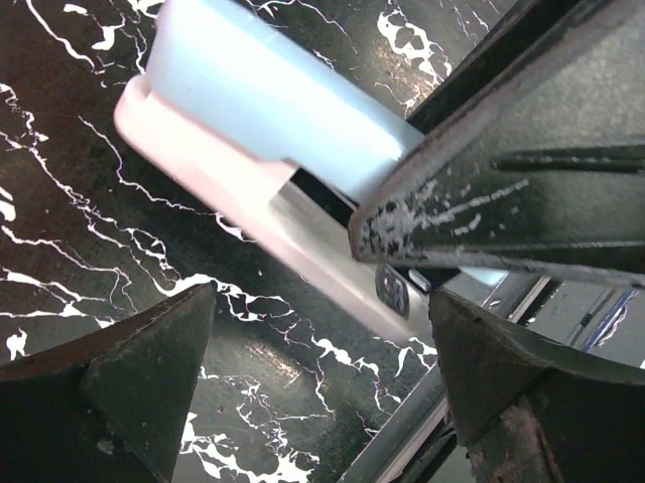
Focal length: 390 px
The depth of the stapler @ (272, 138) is 8.6 cm.
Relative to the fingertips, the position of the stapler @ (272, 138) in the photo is higher.
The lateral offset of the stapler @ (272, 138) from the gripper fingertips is 0.9 cm left.
